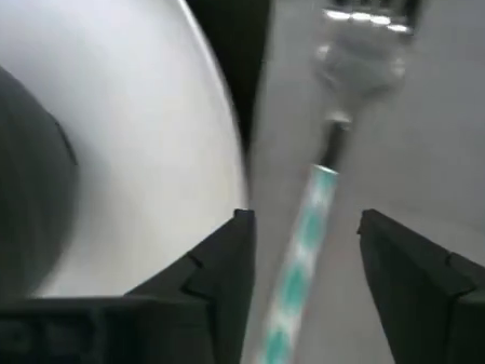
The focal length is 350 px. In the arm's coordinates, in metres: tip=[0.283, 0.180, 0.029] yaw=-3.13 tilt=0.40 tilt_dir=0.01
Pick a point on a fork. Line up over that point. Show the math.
Fork: at (311, 212)
Spot straight below the gripper: (344, 185)
Offset right in the picture ≈ -0.012 m
Offset up in the picture ≈ -0.014 m
Picture right, in the arm's axes = (cos(yaw), sin(yaw)) = (cos(-3.13), sin(-3.13)) = (-1.000, -0.012)
Picture up, in the arm's axes = (-sin(yaw), cos(yaw)) = (0.012, -1.000)
Move = offset right × picture right + offset up × picture up = -0.012 × (-1.000, -0.012) + (-0.014) × (0.012, -1.000) = (0.012, 0.014) m
Target = tip + move = (0.283, 0.180) + (0.012, 0.014) = (0.295, 0.194) m
Length of the move = √(0.012² + 0.014²) = 0.018 m
Already lined up (within 0.02 m)? 0.018 < 0.02, so yes
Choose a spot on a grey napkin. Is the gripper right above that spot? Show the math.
Grey napkin: at (477, 138)
Spot straight below the gripper: (344, 185)
Offset right in the picture ≈ 0.044 m
Offset up in the picture ≈ 0.023 m
Picture right, in the arm's axes = (cos(yaw), sin(yaw)) = (cos(-3.13), sin(-3.13)) = (-1.000, -0.012)
Picture up, in the arm's axes = (-sin(yaw), cos(yaw)) = (0.012, -1.000)
Move = offset right × picture right + offset up × picture up = 0.044 × (-1.000, -0.012) + 0.023 × (0.012, -1.000) = (-0.044, -0.024) m
Target = tip + move = (0.283, 0.180) + (-0.044, -0.024) = (0.239, 0.156) m
Length of the move = √((-0.044)² + (-0.024)²) = 0.050 m
Lined up (within 0.02 m)? 0.050 ≥ 0.02, so no
